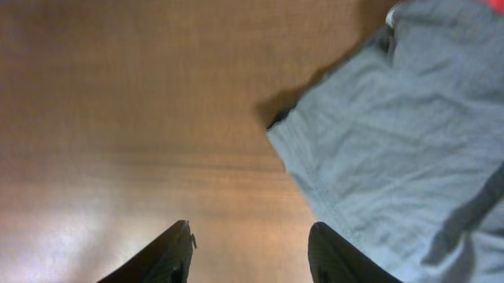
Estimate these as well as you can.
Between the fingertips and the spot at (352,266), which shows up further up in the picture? the fingertips
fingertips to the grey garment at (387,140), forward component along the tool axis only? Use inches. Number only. 7.8
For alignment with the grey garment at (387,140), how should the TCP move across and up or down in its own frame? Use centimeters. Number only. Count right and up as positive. [+15.9, -5.1]
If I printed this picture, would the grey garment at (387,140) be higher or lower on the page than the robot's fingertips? higher
